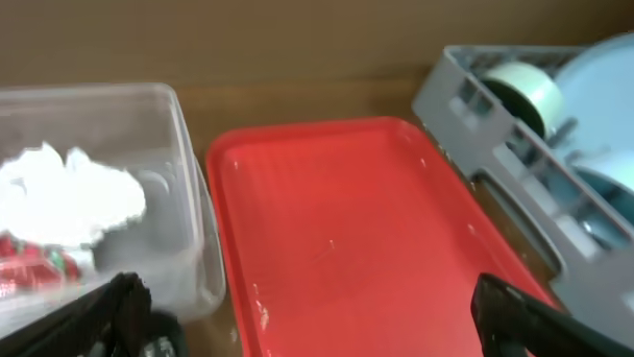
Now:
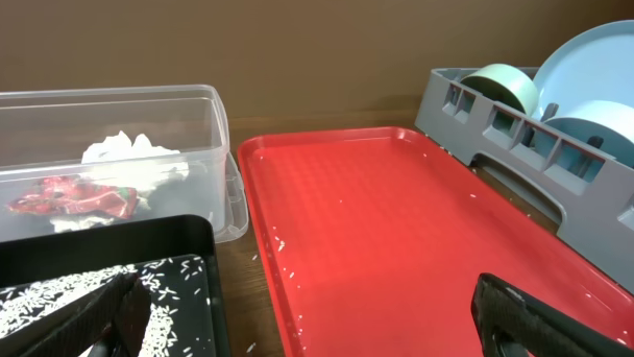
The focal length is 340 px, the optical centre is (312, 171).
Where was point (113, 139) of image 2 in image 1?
[35, 155]
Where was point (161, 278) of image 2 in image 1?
out of view
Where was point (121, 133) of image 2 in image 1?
[46, 145]
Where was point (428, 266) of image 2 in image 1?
[423, 341]
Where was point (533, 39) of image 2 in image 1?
[559, 3]
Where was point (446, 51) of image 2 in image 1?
[462, 15]
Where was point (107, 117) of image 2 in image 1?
[25, 126]
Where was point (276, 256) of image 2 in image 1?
[258, 332]
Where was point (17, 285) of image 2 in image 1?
out of view
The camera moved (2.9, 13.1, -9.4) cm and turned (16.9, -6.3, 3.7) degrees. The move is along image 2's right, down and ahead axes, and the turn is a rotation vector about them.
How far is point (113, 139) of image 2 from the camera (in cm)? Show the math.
Match in image 1: (35, 155)
Lens distortion: small
Corrected for the turn = (35, 155) rotated by (-16.9, 6.3, -3.7) degrees = (87, 271)
Shift in y = 271 - 139 = 132 px
Pixels from centre = 271 - 171 = 100 px
Depth = (focal length * move down - pixels from centre * move ahead) / shift = (340 * 13.1 - 100 * (-9.4)) / 132 = (4454 - (-940)) / 132 = 5394 / 132 = 40.9 cm
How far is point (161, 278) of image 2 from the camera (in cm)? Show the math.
Match in image 1: out of view, so can't triangulate
Depth by eye ~ 29.2 cm
